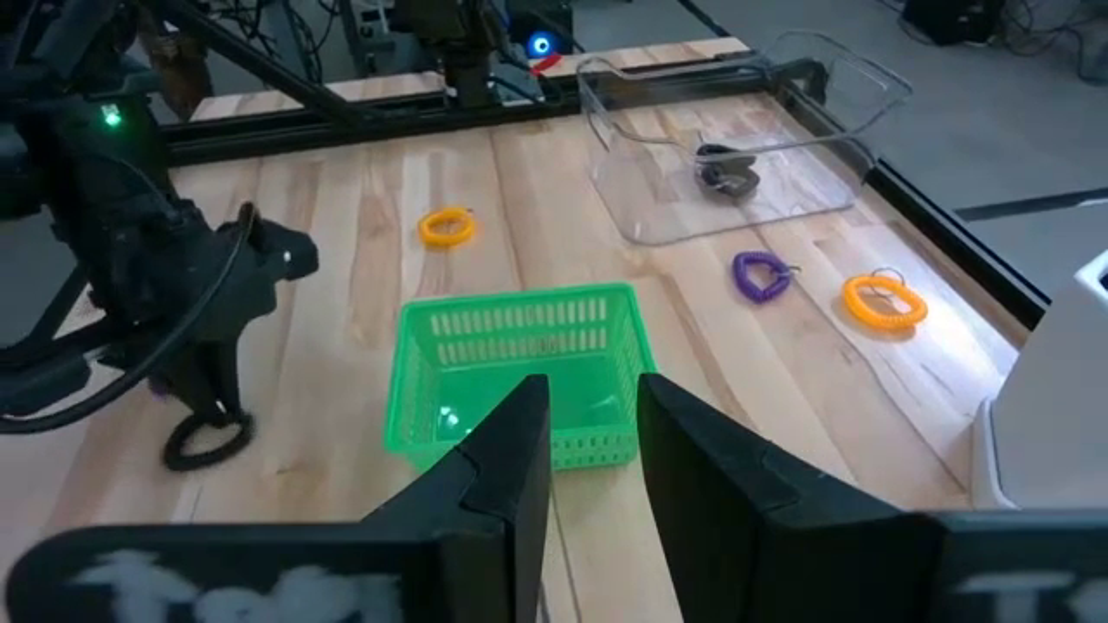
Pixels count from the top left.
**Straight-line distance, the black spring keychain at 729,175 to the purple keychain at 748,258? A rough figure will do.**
Best guess: 7 centimetres.

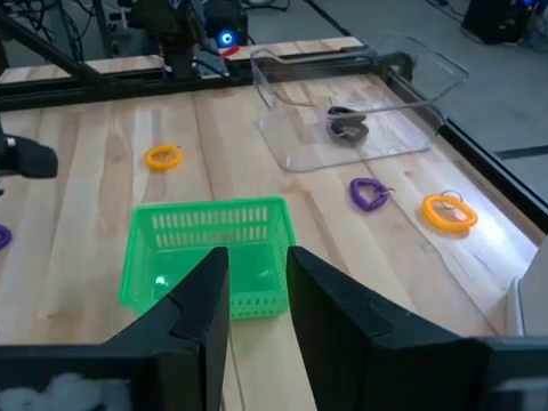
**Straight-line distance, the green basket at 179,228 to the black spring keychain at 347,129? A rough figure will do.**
Best guess: 24 centimetres.

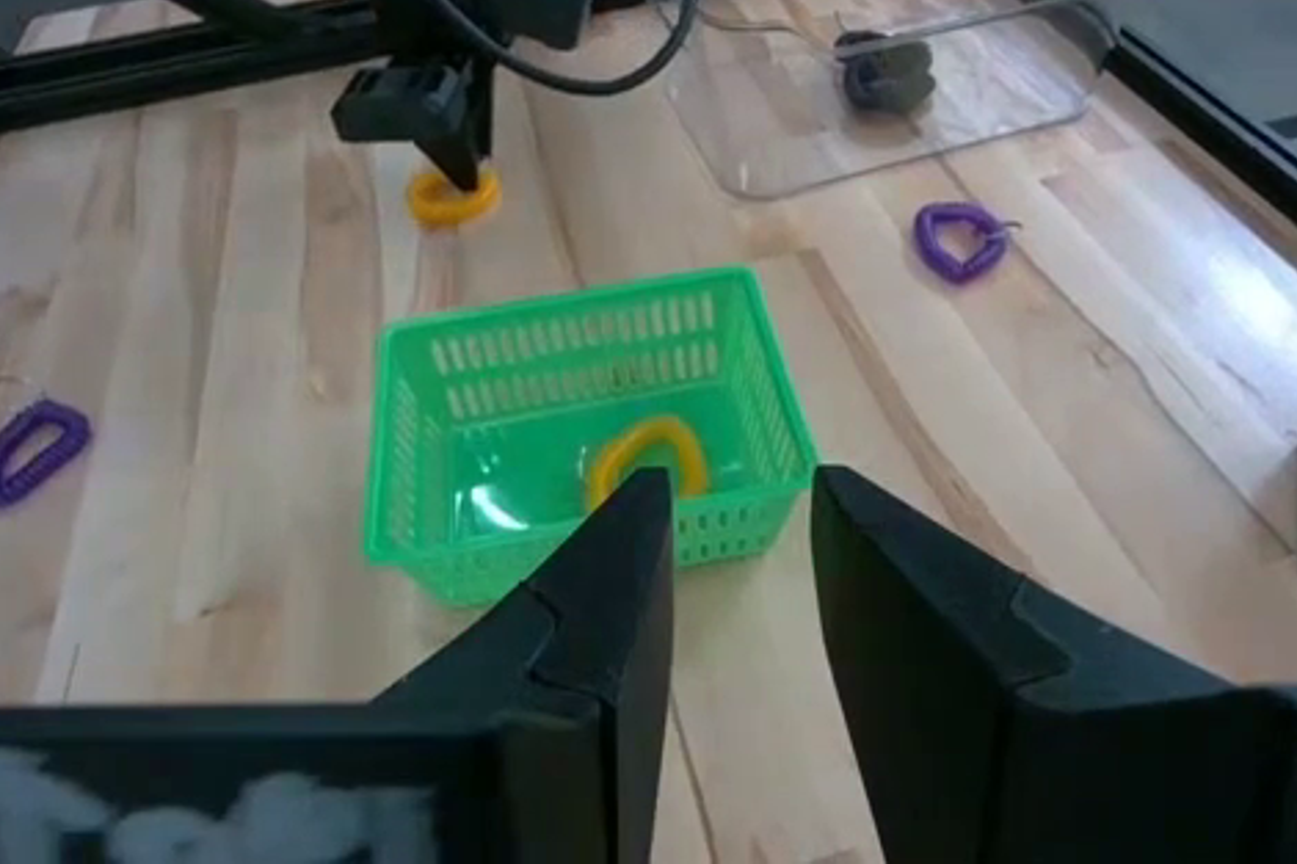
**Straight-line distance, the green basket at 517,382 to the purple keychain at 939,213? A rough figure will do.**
Best guess: 23 centimetres.

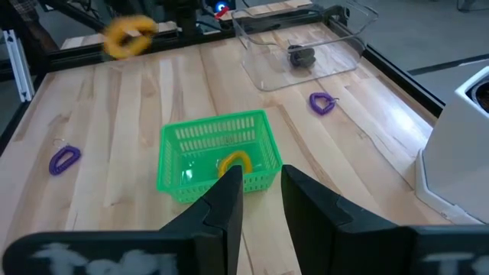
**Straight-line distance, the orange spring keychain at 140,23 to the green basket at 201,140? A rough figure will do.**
Best guess: 19 centimetres.

